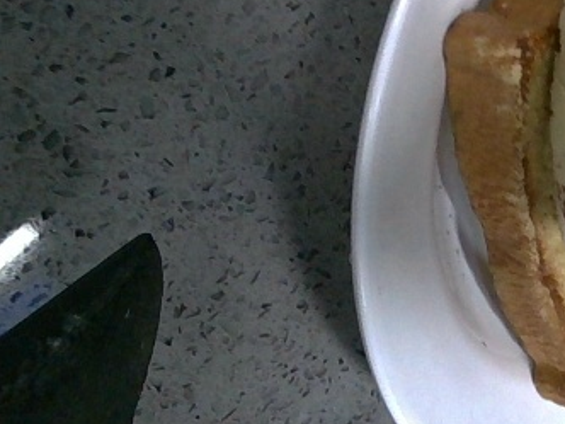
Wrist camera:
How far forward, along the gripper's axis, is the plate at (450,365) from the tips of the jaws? 0.024 meters
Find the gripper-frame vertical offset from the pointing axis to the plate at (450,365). Down: 0.049 meters
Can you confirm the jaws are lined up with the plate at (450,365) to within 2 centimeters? No
